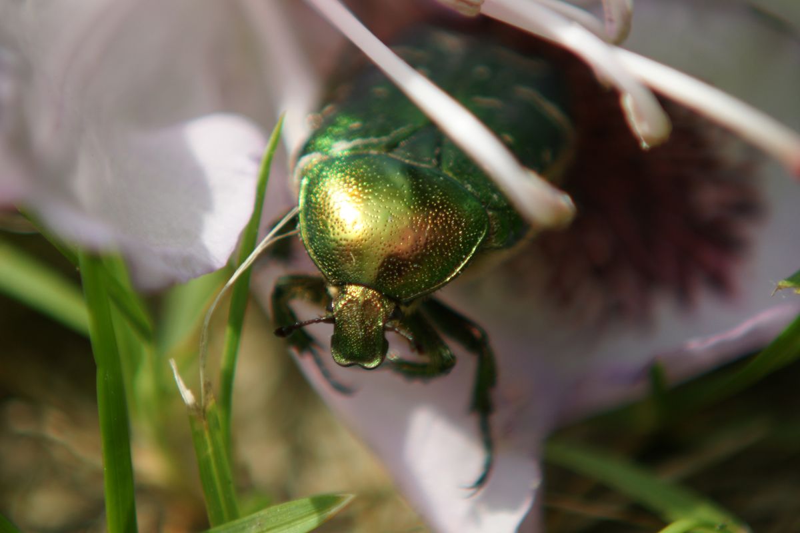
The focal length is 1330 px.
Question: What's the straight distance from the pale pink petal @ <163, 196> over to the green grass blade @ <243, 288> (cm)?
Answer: 0.5

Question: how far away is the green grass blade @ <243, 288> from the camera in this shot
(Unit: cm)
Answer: 5.6

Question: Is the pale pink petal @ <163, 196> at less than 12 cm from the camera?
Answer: Yes

